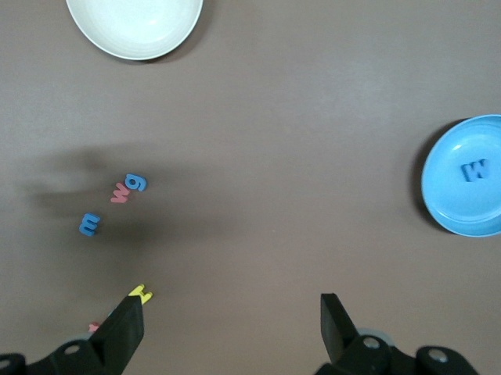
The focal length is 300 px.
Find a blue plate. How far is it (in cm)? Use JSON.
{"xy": [462, 171], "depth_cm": 49.2}
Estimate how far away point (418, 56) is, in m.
0.467
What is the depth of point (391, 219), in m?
0.514
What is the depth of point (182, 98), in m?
0.480
